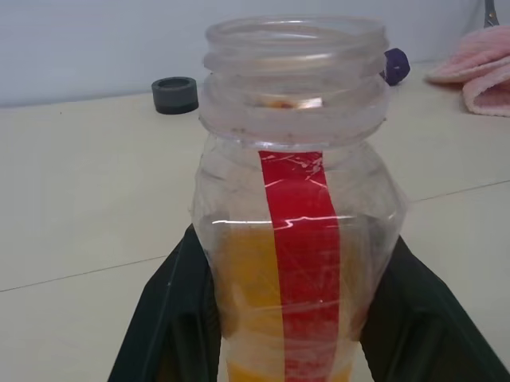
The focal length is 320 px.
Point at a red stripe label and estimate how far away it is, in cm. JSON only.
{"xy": [304, 215], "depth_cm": 6.2}
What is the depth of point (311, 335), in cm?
6.6
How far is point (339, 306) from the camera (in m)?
0.06
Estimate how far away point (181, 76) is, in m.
0.51
